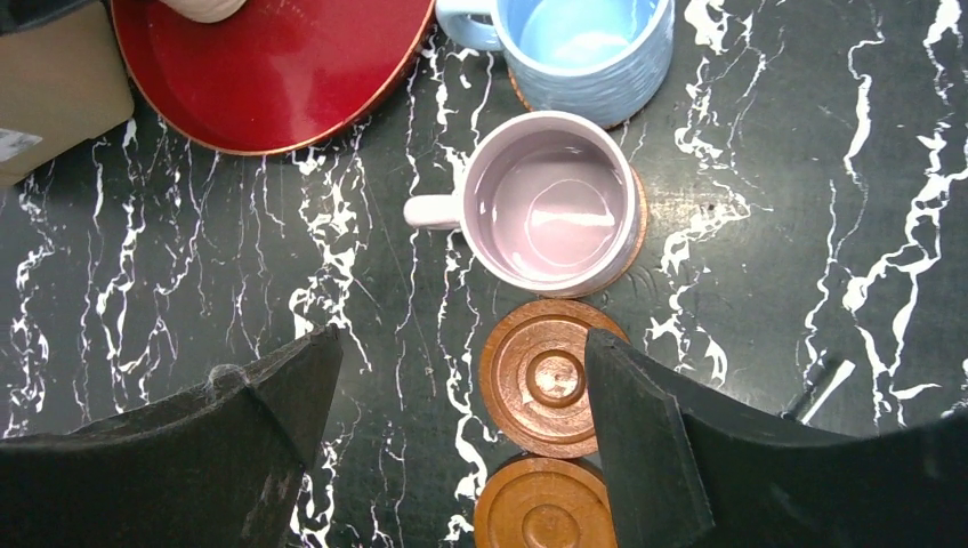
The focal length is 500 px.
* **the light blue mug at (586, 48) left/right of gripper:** right
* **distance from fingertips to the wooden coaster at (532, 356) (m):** 0.200
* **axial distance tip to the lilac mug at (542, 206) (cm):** 17.3
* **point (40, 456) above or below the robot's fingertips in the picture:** below
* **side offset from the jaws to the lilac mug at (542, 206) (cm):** right: 5.0
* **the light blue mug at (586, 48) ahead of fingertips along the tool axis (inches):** 9.7
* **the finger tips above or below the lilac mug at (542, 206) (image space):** below
